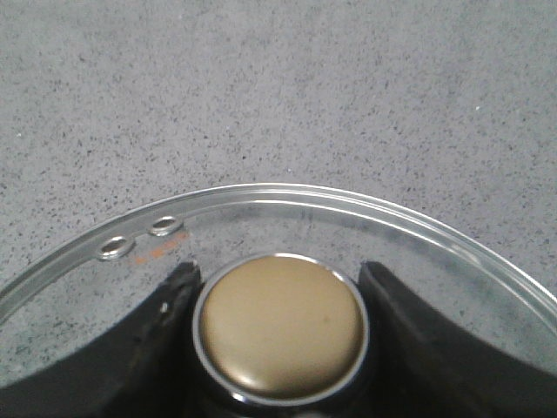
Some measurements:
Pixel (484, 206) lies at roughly 0.258 meters from the camera.
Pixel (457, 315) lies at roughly 0.215 meters from the camera.
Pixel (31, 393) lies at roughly 0.062 meters from the camera.
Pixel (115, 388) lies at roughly 0.063 meters from the camera.
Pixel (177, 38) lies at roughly 0.364 meters from the camera.
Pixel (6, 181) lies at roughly 0.263 meters from the camera.
